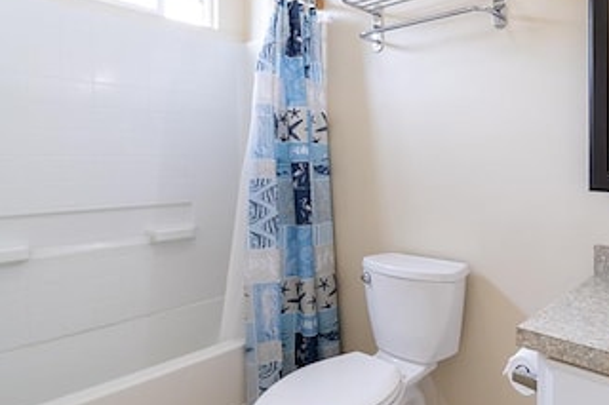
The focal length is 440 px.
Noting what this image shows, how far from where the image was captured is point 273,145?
2.02 m

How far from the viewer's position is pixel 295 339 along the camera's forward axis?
6.84ft

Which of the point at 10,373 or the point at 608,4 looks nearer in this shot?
the point at 608,4

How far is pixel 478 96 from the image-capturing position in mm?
1482

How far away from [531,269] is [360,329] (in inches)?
36.6

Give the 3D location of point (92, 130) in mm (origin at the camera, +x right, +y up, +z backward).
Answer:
(-865, 336, -2246)

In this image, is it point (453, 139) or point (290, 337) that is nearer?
point (453, 139)

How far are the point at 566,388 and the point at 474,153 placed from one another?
0.90 metres

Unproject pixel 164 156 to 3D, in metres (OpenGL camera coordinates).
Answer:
(-0.63, 0.24, -2.43)

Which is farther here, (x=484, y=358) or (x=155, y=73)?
(x=155, y=73)

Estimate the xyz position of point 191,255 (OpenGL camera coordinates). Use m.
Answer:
(-0.51, -0.26, -2.53)

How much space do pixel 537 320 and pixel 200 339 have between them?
2.00 metres

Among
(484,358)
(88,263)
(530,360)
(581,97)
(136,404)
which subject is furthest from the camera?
(88,263)

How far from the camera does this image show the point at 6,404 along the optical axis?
216 centimetres

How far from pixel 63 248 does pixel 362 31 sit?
61.3 inches

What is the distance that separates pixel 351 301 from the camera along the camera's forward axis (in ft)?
6.95

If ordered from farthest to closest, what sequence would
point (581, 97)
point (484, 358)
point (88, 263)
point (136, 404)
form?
point (88, 263) > point (136, 404) > point (484, 358) > point (581, 97)

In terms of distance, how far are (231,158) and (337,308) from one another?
3.44 feet

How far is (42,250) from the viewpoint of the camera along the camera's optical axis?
216cm

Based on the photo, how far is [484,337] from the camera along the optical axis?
154cm

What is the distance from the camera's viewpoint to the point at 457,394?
1.67 metres

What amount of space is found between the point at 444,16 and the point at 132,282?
1.84 metres

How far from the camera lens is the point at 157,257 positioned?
243cm
